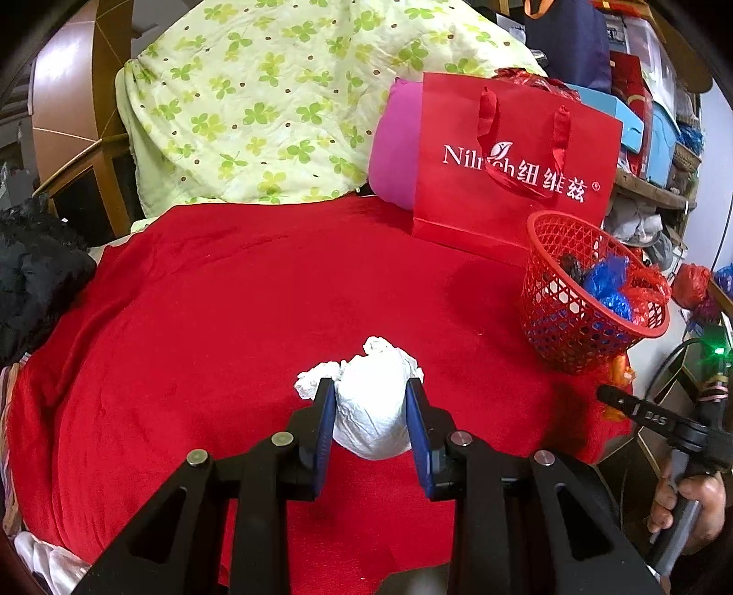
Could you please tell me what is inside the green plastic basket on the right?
The basket is red; it holds crumpled plastic bags.

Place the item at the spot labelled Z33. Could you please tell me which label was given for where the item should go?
The item should go to the spot labelled Z33.

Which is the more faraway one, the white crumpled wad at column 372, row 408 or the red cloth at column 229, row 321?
the red cloth

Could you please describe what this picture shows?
A two-fingered gripper holds a crumpled white bundle over a red cloth, with a red basket, a large shopping bag and a patterned green fabric behind it, and a hand holding another device at the right.

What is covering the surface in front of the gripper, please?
A plain red cloth.

